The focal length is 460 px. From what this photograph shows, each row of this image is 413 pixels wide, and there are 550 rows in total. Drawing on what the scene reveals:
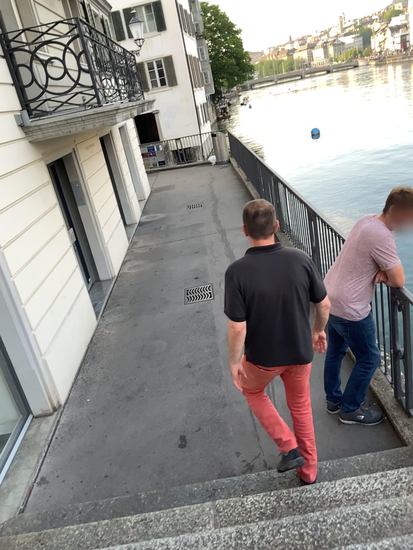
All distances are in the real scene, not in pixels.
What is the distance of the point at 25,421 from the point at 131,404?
3.39 feet

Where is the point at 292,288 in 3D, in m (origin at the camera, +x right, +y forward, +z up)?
(0.45, 2.40, -0.08)

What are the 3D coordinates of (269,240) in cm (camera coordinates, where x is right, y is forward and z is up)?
(32, 240, 17)

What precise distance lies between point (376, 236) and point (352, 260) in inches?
9.4

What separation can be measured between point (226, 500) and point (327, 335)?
1387mm

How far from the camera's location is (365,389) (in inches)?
147

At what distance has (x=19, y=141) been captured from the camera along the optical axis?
4.65 m

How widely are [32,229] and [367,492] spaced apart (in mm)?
3754

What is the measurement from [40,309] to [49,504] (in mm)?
1886

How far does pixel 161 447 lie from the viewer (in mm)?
3705

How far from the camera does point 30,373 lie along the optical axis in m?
4.25

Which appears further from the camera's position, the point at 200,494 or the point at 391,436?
the point at 391,436

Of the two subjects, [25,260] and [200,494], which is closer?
[200,494]

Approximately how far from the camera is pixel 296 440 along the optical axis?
2873mm

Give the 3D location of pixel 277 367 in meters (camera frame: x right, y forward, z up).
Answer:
(0.40, 2.58, -0.53)

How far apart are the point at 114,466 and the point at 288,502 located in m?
1.59

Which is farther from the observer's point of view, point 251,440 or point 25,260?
point 25,260

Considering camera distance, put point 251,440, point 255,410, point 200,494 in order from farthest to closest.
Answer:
1. point 251,440
2. point 200,494
3. point 255,410

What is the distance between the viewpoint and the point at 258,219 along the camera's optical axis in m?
2.34

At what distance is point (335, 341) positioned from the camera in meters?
3.44

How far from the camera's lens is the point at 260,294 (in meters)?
2.36

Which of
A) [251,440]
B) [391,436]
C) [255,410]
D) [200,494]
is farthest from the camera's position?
[251,440]

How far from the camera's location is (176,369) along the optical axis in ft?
15.5
